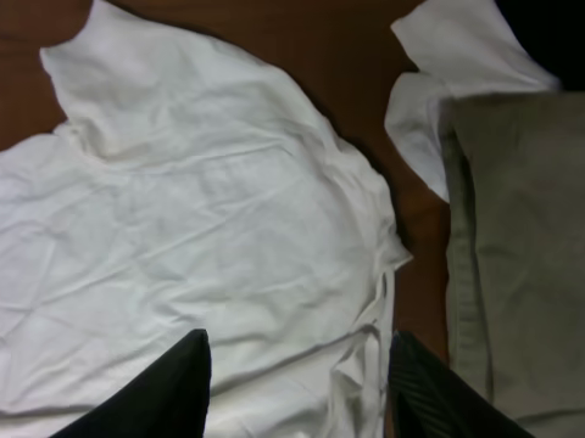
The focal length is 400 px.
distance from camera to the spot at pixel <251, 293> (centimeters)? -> 31.1 cm
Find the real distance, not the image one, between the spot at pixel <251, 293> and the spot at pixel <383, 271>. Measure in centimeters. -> 10.4 cm
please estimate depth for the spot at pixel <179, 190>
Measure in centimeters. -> 32.4 cm
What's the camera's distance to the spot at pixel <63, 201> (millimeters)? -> 331 mm
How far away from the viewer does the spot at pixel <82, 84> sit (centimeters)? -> 34.1 cm
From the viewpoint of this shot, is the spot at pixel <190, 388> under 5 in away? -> Yes
